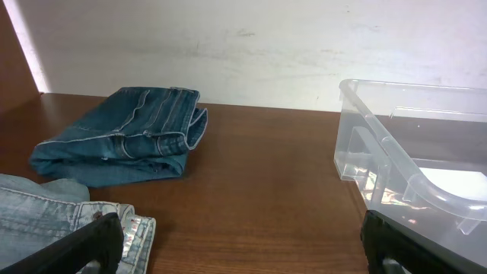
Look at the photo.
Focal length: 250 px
[INFO] the blue garment at pixel (127, 144) depth value: 347 mm
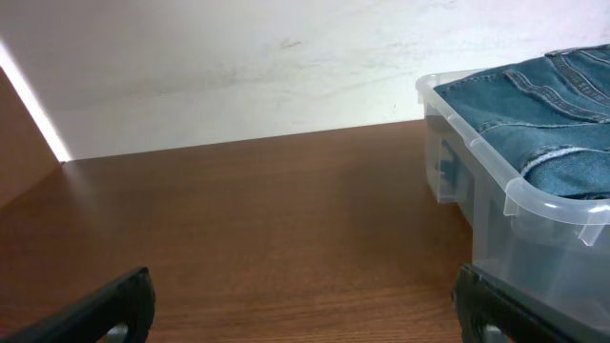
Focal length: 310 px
[INFO] the container at pixel (540, 232) depth value: 181 mm
